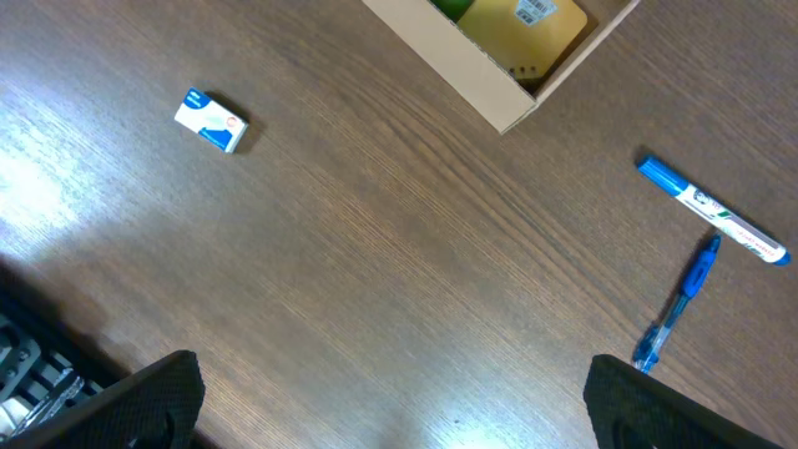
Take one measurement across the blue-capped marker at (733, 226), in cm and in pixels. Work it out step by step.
Actual size ~ 13.9 cm
Edges: (641, 162), (787, 263)
Apparent size = sqrt((787 - 641)**2 + (263 - 162)**2) = 178 px
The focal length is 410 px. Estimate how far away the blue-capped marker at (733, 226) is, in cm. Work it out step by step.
Distance from the camera = focal length * actual size / apparent size = 410 * 13.9 / 178 = 32.0 cm
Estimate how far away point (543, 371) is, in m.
0.346
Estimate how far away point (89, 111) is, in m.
0.352
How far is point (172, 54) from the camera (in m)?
0.346
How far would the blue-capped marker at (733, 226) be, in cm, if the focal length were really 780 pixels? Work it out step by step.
Distance from the camera = focal length * actual size / apparent size = 780 * 13.9 / 178 = 60.9 cm
